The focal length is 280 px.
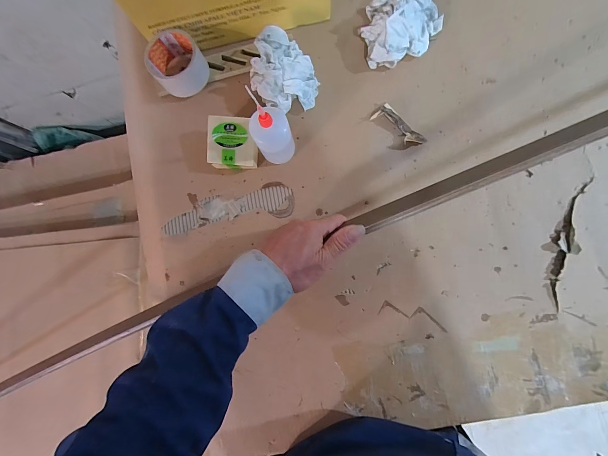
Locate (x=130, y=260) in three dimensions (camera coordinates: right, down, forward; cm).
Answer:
(-52.0, 9.7, 83.9)

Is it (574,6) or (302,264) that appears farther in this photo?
(574,6)

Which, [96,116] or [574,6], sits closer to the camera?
[574,6]

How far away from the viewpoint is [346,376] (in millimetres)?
412

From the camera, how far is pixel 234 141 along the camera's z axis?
430 millimetres

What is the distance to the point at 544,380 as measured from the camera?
1.268 feet

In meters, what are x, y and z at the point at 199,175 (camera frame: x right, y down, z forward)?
(-0.176, -0.088, 0.472)

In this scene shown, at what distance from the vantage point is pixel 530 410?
1.269 feet

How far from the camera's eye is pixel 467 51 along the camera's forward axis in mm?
451

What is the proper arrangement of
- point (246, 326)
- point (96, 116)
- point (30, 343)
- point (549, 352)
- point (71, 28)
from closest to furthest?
point (246, 326)
point (549, 352)
point (30, 343)
point (71, 28)
point (96, 116)

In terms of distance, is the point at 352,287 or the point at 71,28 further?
the point at 71,28

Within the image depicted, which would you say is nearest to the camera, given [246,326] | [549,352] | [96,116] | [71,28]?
[246,326]

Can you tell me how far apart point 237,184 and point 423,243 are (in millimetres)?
310

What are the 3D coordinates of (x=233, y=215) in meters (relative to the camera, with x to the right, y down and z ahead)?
(-0.115, -0.021, 0.458)

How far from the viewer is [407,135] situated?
0.436m

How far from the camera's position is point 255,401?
0.422 metres

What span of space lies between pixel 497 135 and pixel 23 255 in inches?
51.02

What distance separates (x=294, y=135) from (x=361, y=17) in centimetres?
23.1

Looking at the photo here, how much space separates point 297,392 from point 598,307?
44.2 cm

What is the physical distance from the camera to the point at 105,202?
0.938 m

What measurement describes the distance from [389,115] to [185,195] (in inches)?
13.93

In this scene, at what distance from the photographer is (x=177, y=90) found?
47.5 cm

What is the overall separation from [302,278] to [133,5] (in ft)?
1.521
